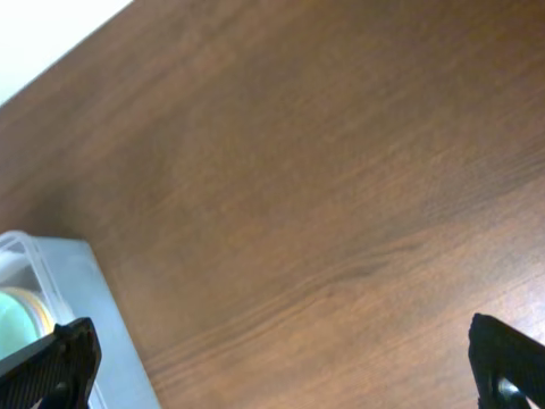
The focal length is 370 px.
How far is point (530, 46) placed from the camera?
344 mm

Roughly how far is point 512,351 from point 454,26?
1.234 ft

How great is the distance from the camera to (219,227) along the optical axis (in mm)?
404

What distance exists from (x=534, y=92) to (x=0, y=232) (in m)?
0.627

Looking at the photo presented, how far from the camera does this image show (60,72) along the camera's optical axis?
46.9cm

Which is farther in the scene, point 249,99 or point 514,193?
point 249,99

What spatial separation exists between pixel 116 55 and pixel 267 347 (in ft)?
1.269

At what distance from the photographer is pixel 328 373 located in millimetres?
366

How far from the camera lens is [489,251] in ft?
1.115

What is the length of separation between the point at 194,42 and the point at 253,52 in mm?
75

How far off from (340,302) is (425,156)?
0.167 m

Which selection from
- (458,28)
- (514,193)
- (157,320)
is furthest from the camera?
(157,320)

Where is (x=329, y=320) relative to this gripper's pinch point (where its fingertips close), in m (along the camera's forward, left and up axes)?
(0.275, -0.057, -0.082)

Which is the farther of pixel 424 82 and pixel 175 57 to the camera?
pixel 175 57

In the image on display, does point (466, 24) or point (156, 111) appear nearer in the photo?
point (466, 24)

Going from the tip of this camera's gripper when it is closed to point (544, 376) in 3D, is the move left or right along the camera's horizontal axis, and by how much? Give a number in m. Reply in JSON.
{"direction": "right", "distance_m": 0.050}

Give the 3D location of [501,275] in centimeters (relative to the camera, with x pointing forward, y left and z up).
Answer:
(33.6, -21.1, -6.5)

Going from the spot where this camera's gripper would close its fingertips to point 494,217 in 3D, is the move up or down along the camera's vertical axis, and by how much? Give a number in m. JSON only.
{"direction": "up", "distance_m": 0.022}

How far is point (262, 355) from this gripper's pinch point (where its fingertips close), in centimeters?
31.3

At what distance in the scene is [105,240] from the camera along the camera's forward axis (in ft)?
1.432

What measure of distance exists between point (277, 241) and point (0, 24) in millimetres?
385

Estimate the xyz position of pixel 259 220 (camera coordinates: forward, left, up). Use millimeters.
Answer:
(394, 14, -18)

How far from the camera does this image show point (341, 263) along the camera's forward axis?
0.371m

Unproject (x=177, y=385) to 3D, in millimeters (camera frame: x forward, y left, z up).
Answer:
(403, 104, -198)

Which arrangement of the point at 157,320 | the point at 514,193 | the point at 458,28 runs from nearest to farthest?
the point at 514,193 < the point at 458,28 < the point at 157,320

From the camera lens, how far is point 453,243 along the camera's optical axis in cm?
34.8

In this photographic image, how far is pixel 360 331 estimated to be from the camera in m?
0.362
